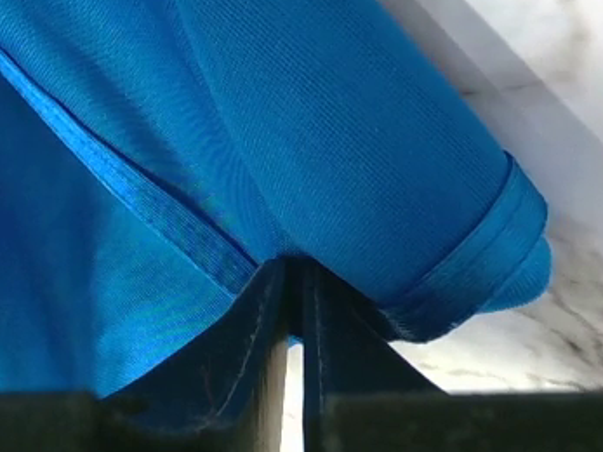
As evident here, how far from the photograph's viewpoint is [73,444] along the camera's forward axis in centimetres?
3.9

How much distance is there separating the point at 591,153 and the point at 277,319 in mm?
60

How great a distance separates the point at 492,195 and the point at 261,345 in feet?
0.134

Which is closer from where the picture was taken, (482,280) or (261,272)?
(482,280)

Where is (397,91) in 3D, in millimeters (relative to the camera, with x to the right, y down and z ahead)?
(14, -20, 98)

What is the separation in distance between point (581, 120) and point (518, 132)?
10 millimetres

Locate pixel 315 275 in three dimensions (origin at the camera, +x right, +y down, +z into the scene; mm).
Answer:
(3, 9, 130)

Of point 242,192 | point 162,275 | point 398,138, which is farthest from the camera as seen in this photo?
point 162,275

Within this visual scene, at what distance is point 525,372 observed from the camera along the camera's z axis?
142 mm

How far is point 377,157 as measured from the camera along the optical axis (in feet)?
0.335

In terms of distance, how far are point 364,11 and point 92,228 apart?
3.36 inches

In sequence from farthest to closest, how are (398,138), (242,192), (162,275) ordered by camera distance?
(162,275) → (242,192) → (398,138)

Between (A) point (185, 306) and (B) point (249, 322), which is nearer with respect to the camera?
(B) point (249, 322)

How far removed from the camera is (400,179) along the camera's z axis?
0.103 m

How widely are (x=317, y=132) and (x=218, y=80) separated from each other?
0.69 inches

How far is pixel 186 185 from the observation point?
13.1 centimetres

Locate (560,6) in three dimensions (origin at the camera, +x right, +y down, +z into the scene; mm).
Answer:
(34, -29, 87)

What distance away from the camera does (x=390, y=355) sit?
9.3 centimetres

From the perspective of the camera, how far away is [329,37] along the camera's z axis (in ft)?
0.320

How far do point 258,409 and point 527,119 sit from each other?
0.191 ft

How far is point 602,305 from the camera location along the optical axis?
0.387 feet

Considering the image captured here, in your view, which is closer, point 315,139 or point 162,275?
point 315,139

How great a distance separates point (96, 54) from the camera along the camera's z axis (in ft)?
0.390
